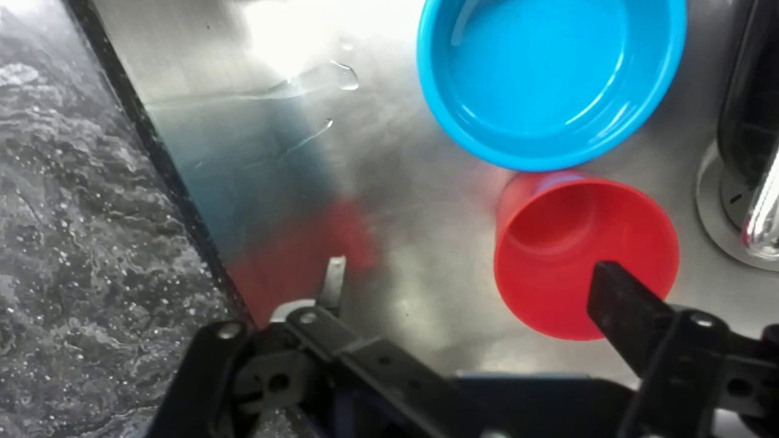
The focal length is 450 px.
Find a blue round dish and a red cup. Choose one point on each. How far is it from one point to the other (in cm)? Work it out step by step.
Blue round dish: at (548, 72), depth ~ 23.9 cm
Red cup: at (577, 219), depth ~ 26.3 cm
Offset across the image ~ 8.3 cm
Depth offset = 26.3 - 23.9 = 2.4 cm
Distance = sqrt(offset across the image**2 + depth offset**2) = sqrt(8.3**2 + 2.4**2) = 8.6 cm
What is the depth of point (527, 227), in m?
0.27
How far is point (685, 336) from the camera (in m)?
0.10
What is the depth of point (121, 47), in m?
0.16
